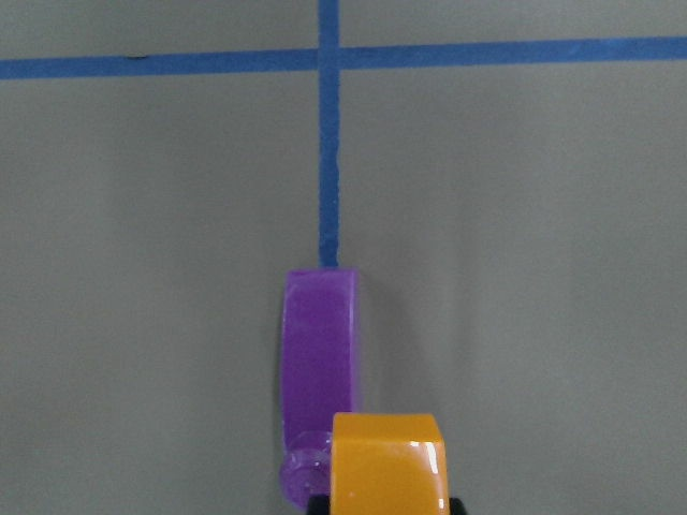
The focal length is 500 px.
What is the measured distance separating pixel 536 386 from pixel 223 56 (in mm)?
214

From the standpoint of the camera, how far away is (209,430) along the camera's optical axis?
25.1 centimetres

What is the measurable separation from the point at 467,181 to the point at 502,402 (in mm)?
105

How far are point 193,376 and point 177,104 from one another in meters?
0.13

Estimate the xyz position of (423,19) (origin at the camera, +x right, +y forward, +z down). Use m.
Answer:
(0.035, 0.224, -0.106)

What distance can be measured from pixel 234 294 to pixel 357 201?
0.249ft

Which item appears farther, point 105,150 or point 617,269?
point 105,150

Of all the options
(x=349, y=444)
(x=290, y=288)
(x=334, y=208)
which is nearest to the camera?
(x=349, y=444)

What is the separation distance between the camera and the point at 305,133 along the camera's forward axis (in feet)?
0.77

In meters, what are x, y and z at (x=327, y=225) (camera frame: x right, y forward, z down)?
(-0.008, 0.236, -0.014)

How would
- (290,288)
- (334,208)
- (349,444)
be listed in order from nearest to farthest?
(349,444) → (290,288) → (334,208)

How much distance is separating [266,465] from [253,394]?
37mm

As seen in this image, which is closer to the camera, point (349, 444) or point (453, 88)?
point (349, 444)

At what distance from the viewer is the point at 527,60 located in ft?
0.72

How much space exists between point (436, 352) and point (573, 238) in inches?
3.19

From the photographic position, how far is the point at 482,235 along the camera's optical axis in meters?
0.23

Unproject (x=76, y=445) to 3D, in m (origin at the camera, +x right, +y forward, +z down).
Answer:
(-0.141, 0.260, 0.100)

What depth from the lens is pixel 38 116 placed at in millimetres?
249

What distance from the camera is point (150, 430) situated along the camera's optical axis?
25.5cm

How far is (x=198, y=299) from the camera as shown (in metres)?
0.25

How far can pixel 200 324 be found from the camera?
0.25m

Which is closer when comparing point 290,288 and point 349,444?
point 349,444

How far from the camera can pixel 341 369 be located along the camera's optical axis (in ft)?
0.67
